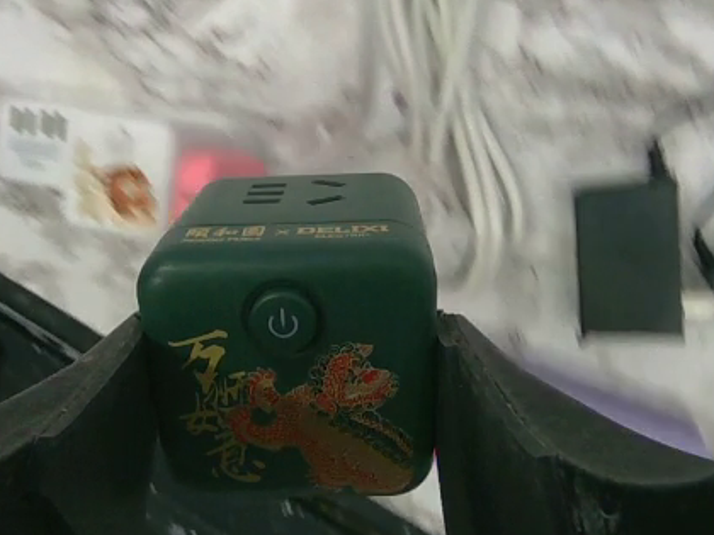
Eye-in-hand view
distance from camera to the dark green cube socket at pixel [286, 333]?
Answer:
The camera is 12.0 centimeters from the dark green cube socket at pixel [286, 333].
Give me the range from the camera to the spot at [254, 330].
Answer:
The depth is 12.0 centimeters.
What distance separates the spot at [313, 199] from the camera?
Answer:
About 14.4 centimeters from the camera.
